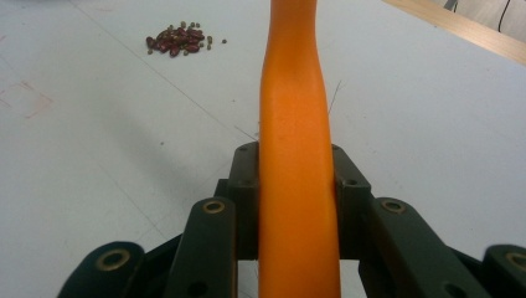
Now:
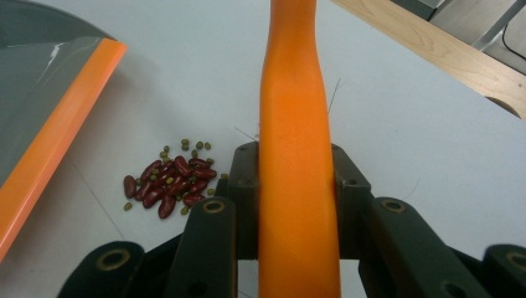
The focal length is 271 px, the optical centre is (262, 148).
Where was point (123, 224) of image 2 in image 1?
[148, 60]
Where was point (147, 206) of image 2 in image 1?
[162, 51]
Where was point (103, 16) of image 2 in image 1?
out of view
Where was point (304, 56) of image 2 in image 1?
moved
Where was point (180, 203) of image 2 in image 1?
[182, 51]
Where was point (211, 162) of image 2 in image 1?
[200, 31]
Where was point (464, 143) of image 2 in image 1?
[367, 23]
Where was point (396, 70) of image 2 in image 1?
out of view
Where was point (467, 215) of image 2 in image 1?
[364, 55]
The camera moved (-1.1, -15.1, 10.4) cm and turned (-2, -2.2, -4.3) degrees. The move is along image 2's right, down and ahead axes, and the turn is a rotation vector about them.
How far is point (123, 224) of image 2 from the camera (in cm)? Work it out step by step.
Same point in image 1: (148, 60)
Lens distortion: small
Corrected for the turn = (148, 60) rotated by (2, 2.2, 4.3) degrees = (166, 43)
Parallax in y = 43 - 224 = -181 px
Pixels from centre = 43 - 148 = -105 px
Depth = (focal length · move down - pixels from centre · move ahead) / parallax = (271 · (-15.1) - (-105) · 10.4) / (-181) = (-4092.1 - (-1092)) / (-181) = -3000.1 / (-181) = 16.6 cm
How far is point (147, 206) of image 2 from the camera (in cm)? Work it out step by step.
Same point in image 1: (162, 51)
Lens distortion: small
Corrected for the turn = (162, 51) rotated by (2, 2.2, 4.3) degrees = (180, 35)
Parallax in y = 35 - 206 = -171 px
Pixels from centre = 35 - 148 = -113 px
Depth = (focal length · move down - pixels from centre · move ahead) / parallax = (271 · (-15.1) - (-113) · 10.4) / (-171) = (-4092.1 - (-1175.2)) / (-171) = -2916.9 / (-171) = 17.1 cm
